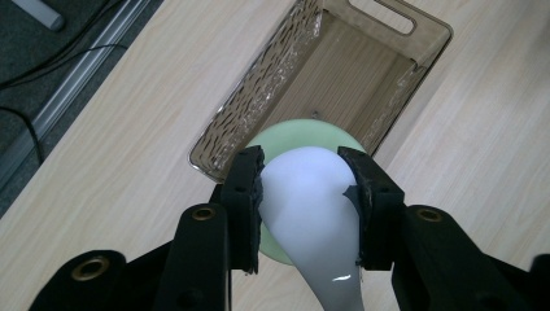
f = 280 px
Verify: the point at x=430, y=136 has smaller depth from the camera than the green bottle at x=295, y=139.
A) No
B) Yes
A) No
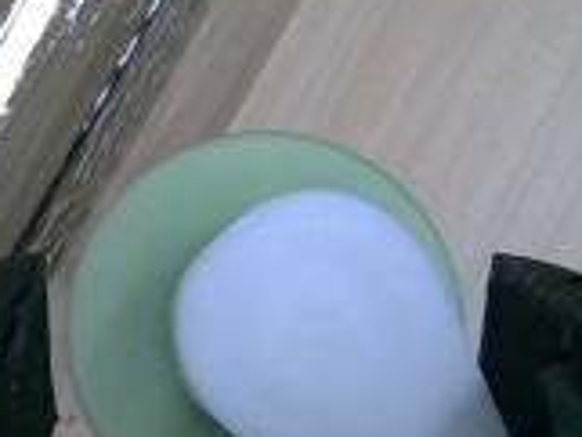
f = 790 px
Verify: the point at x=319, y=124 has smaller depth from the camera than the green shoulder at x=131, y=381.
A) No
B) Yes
A) No
